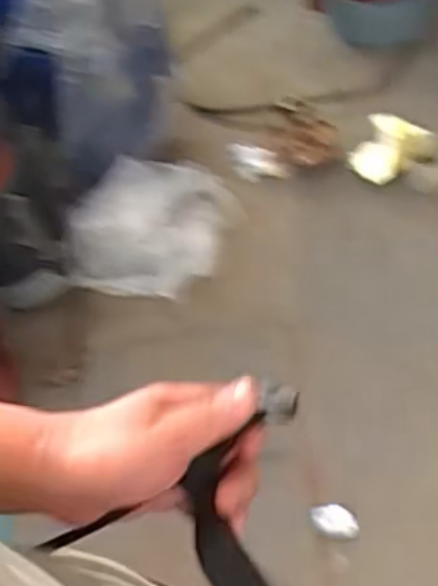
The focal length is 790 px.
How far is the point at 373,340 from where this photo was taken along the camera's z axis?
1.665m

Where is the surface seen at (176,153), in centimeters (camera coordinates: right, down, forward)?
(-11.0, -36.9, 208.2)

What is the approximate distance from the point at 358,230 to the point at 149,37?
68.9 centimetres

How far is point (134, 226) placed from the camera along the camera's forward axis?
187.8 centimetres

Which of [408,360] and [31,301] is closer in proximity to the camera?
[408,360]

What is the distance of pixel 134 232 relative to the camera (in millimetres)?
1870

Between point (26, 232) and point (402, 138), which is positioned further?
point (402, 138)

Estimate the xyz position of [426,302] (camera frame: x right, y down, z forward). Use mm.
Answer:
(450, 19, 1685)

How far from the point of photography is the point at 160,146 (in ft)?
6.882

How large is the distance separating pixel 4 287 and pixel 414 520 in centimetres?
101.8

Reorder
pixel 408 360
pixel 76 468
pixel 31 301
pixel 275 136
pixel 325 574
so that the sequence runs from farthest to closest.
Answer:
pixel 275 136 > pixel 31 301 > pixel 408 360 > pixel 325 574 > pixel 76 468

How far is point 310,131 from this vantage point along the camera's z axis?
2064 millimetres

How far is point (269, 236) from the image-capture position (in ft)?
6.311

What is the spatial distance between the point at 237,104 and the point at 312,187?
0.455m

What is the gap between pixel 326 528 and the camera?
147.7 centimetres

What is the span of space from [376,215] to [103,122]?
0.731m

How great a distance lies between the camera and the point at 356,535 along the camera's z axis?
1.485 meters

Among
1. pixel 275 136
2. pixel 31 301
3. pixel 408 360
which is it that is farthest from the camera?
pixel 275 136

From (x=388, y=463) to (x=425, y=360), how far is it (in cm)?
22.5

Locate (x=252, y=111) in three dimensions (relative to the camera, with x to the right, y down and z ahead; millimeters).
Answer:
(97, -529, 2272)

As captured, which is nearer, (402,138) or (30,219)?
(30,219)

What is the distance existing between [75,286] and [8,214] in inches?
8.81

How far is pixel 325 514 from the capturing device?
1.484 meters
